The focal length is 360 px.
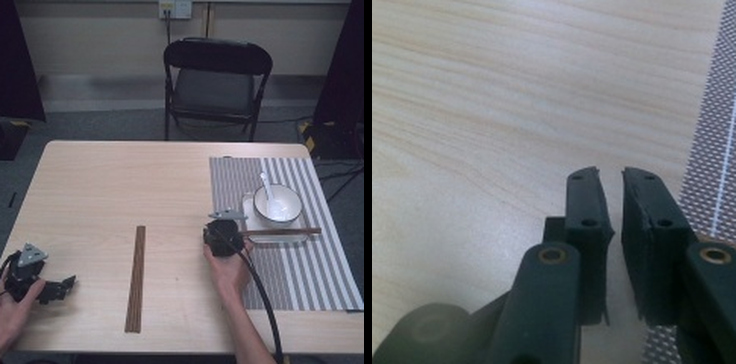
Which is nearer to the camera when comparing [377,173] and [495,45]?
[377,173]

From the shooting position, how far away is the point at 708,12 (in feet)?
0.534

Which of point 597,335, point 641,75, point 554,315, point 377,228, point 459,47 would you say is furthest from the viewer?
point 459,47

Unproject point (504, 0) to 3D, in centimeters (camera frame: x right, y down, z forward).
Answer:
(-2.5, -9.2, 18.3)

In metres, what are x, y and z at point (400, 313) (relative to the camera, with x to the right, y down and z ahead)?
(-0.046, 0.040, 0.113)

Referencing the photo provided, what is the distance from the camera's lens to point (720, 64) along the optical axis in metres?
0.146

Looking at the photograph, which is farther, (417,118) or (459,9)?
(459,9)

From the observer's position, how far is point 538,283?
0.204 ft

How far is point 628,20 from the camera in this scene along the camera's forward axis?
16.6 centimetres

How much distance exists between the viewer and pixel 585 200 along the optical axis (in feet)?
0.279

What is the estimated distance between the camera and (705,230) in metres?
0.112

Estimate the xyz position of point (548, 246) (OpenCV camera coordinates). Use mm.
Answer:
(-1, 13, 72)

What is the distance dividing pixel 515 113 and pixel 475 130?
17mm

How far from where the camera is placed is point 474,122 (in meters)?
0.146

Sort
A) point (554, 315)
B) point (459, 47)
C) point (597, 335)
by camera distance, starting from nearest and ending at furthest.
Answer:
1. point (554, 315)
2. point (597, 335)
3. point (459, 47)

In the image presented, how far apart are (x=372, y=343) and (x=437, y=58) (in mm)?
118

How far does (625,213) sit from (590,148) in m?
0.047

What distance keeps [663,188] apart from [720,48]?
9.8 centimetres

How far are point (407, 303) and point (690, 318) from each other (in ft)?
0.278

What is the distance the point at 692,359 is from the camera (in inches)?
2.63

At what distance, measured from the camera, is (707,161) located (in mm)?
124

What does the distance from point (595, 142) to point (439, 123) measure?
0.064 m

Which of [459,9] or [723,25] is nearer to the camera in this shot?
[723,25]
